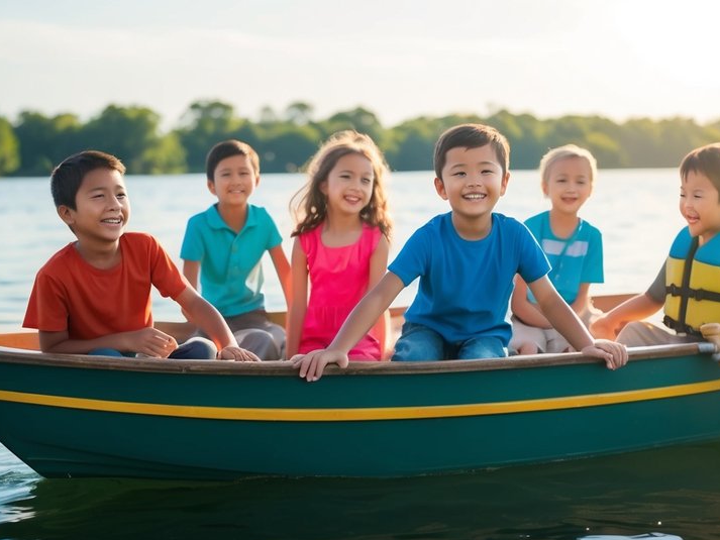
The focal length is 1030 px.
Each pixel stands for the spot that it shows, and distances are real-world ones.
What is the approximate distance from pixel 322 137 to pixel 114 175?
216 ft

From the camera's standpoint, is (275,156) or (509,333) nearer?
(509,333)

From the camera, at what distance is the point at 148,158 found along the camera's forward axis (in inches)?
2567

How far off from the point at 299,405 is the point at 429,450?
62cm

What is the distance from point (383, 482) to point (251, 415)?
0.67 m

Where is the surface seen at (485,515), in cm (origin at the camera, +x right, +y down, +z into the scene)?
(48, 95, 395)

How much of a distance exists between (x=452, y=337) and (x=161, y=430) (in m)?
1.26

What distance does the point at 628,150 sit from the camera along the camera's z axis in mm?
63214

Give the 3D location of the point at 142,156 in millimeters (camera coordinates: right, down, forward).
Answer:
(-13424, -7025, 65307)

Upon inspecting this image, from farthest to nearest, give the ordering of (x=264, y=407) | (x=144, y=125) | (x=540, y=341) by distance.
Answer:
(x=144, y=125), (x=540, y=341), (x=264, y=407)

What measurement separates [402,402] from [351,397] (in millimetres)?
206

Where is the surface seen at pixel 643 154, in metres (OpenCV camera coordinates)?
(17.59, -7.15, 62.77)

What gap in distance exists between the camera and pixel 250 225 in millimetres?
5557

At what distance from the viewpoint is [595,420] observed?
4.44m

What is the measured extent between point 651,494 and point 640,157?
6162cm

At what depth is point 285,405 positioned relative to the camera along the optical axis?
399cm

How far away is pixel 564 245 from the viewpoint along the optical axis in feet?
17.7

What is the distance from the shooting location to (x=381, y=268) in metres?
4.51

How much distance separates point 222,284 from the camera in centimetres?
556

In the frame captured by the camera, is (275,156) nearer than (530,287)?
No

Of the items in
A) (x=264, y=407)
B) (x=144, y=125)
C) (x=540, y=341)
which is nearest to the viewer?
(x=264, y=407)

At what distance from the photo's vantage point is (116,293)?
14.0 feet

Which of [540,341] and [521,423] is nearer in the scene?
[521,423]
